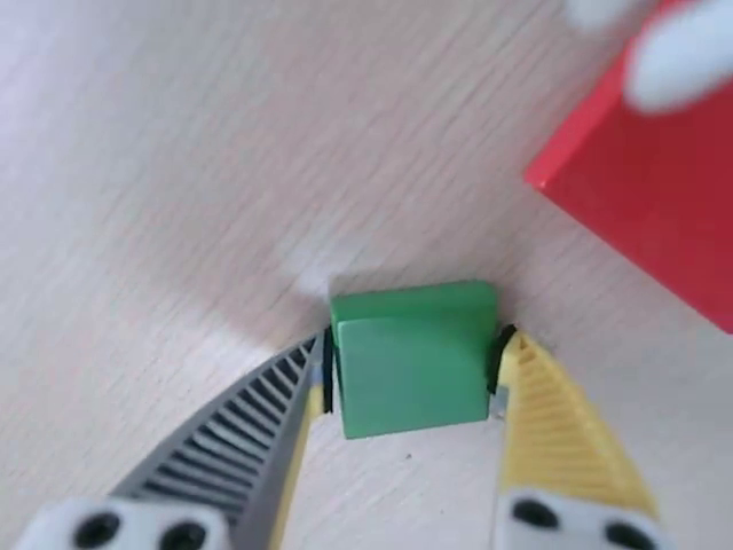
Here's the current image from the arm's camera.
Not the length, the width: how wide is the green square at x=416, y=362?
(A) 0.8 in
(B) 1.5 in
B
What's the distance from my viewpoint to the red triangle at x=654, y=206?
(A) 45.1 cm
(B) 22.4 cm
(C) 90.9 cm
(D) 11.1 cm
D
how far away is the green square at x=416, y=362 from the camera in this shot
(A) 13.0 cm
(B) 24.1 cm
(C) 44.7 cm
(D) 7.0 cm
A
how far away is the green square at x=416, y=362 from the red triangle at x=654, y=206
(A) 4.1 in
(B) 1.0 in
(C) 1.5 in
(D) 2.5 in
D
